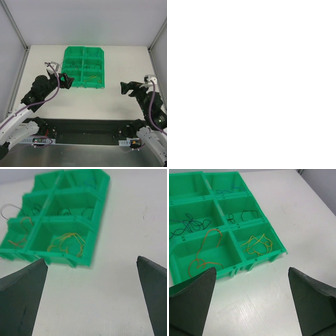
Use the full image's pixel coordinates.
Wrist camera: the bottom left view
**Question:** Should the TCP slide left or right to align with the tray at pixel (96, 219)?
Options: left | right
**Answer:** right

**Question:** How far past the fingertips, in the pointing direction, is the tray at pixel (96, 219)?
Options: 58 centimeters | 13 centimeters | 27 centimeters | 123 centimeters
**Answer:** 27 centimeters

